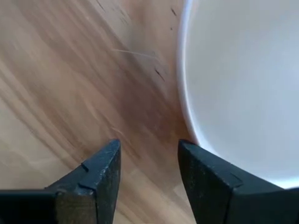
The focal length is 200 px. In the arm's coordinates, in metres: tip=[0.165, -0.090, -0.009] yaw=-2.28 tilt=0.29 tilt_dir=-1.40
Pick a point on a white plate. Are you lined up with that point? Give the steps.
White plate: at (254, 87)
Where the gripper would land: (148, 142)
Error right in the image: about 0.064 m
Error up in the image: about 0.033 m
Image right, in the arm's axes = (cos(yaw), sin(yaw)) = (cos(-2.28), sin(-2.28)) = (-0.651, -0.759)
Image up, in the arm's axes = (-sin(yaw), cos(yaw)) = (0.759, -0.651)
Move = error right * image right + error up * image up = 0.064 * (-0.651, -0.759) + 0.033 * (0.759, -0.651) = (-0.017, -0.070) m
Goal = tip + move = (0.165, -0.090) + (-0.017, -0.070) = (0.148, -0.160) m
Length of the move = sqrt((-0.017)^2 + (-0.070)^2) = 0.072 m
Lined up (within 0.02 m)? 0.072 >= 0.02, so no
